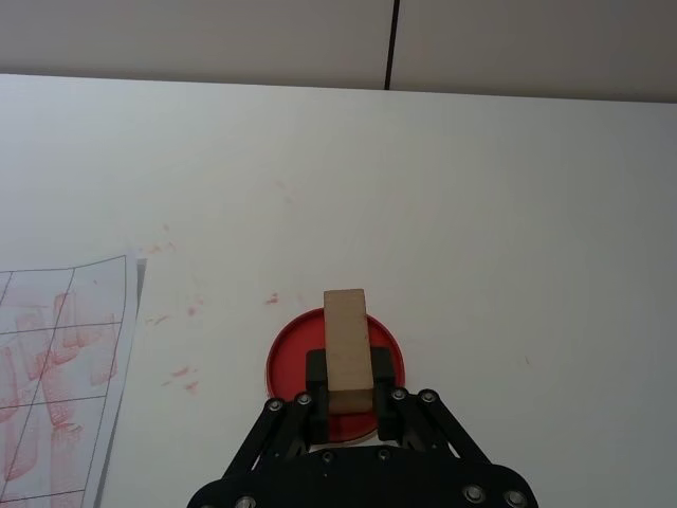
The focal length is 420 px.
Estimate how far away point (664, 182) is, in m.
0.292
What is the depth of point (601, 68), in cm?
32.8
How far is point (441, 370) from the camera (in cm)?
21.4
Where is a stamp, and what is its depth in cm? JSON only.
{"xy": [347, 349], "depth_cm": 16.4}
